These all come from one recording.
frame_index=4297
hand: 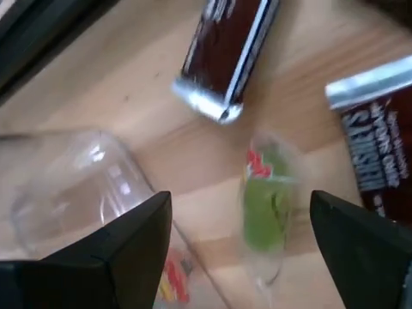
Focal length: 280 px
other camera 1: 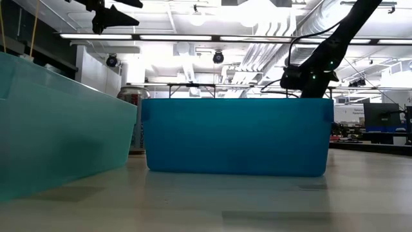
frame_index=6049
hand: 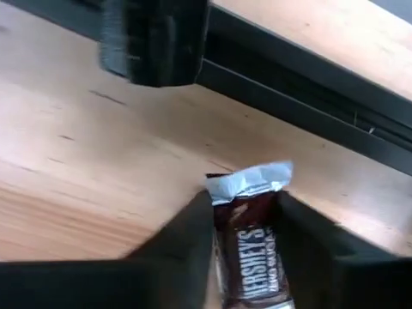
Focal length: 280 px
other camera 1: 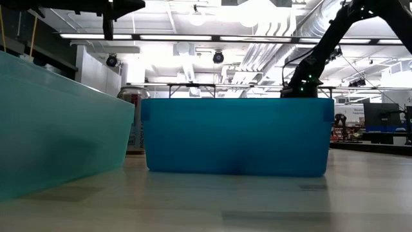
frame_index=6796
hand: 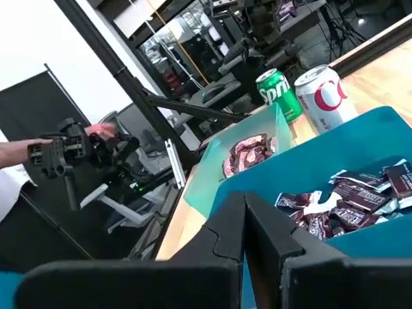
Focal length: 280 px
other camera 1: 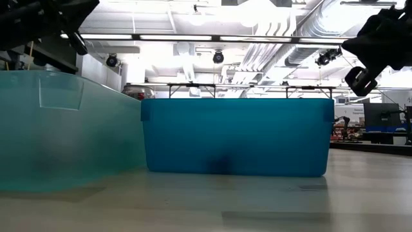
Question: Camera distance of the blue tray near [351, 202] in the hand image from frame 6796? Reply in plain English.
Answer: Looks like 29.8 centimeters.

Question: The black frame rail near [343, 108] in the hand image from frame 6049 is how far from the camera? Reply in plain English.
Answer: The black frame rail near [343, 108] in the hand image from frame 6049 sits about 7.1 centimeters away.

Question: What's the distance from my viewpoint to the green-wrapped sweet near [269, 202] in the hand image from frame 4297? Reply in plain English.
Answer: I'd estimate 12.4 centimeters.

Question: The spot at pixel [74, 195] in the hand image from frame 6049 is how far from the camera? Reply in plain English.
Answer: Looks like 8.5 centimeters.

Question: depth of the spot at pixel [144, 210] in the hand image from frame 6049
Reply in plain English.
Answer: Its depth is about 8.7 centimeters.

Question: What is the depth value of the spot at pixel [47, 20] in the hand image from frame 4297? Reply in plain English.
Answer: 13.6 centimeters.

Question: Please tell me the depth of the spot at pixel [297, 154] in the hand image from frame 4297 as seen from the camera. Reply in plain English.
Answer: Close to 11.2 centimeters.

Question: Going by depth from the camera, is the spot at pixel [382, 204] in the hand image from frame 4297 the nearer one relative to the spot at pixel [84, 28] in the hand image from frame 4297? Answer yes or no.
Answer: Yes

